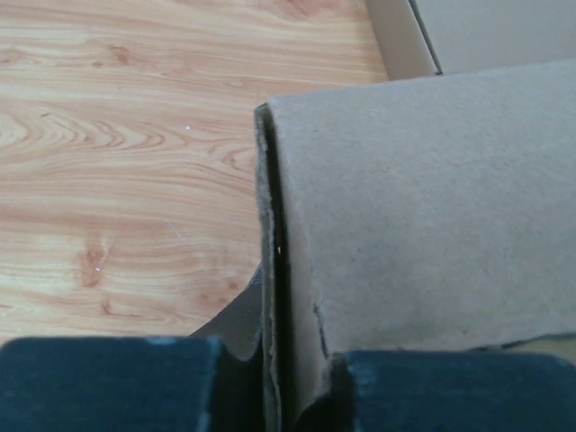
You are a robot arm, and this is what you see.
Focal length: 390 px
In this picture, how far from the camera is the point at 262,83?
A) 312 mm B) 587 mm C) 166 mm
A)

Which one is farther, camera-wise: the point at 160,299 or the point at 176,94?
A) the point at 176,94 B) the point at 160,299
A)

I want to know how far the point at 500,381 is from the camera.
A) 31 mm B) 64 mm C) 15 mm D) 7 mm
A)

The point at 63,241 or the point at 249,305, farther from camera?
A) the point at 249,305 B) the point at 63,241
B)

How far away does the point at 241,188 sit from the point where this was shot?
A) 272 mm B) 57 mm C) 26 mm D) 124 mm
A)

